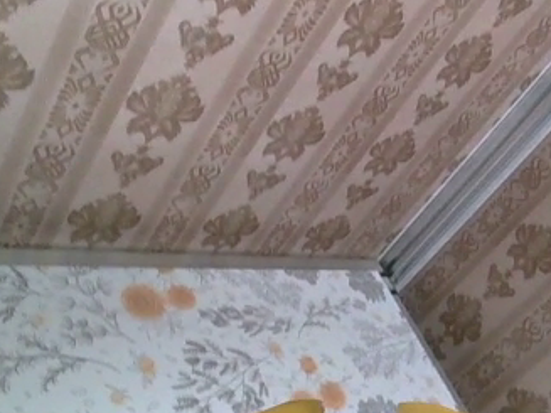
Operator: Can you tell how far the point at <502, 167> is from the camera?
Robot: Approximately 0.784 meters.
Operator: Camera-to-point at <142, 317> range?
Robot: The camera is 0.602 meters from the point at <142, 317>.
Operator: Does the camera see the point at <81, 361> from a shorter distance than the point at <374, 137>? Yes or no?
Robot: yes
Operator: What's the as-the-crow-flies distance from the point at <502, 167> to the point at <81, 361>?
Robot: Just about 0.524 meters.
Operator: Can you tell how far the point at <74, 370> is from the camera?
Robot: Around 0.532 meters.
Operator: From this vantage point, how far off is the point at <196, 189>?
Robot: Close to 0.651 meters.
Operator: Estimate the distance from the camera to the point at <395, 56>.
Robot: It's 0.617 meters away.
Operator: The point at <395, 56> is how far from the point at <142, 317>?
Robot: approx 0.335 meters
